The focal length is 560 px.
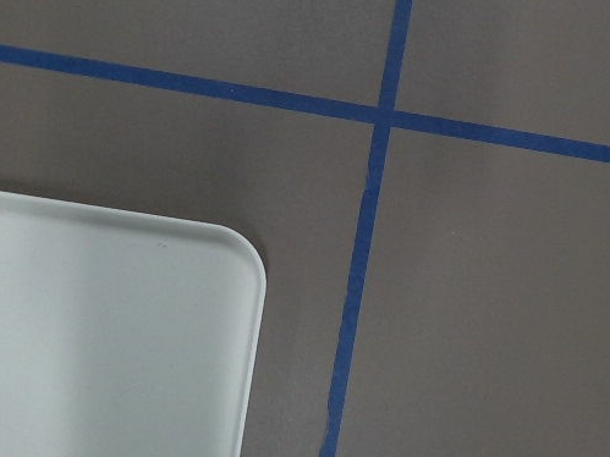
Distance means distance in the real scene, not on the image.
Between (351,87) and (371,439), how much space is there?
217 mm

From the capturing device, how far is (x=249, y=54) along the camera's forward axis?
0.343 meters

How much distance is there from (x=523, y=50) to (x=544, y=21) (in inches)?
0.86

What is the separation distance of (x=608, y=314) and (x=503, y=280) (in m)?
0.070

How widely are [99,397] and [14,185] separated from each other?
138 mm

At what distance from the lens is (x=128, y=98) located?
341 mm

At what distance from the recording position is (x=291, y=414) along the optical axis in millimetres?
345

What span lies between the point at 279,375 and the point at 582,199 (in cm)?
21.7

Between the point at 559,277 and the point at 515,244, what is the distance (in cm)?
3.5

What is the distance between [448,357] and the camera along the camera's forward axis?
0.348 m

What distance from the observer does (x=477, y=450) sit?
34.9 cm

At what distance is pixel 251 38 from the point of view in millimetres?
343

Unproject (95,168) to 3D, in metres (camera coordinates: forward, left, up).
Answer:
(0.341, 0.126, 0.036)

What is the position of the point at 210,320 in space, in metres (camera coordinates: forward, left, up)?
(0.340, 0.057, -0.056)

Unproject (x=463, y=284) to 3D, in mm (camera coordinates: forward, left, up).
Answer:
(348, -98, -35)

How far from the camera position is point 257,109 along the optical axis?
0.343 m

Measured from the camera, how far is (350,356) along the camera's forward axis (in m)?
0.347

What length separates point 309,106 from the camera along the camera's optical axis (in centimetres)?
34.4
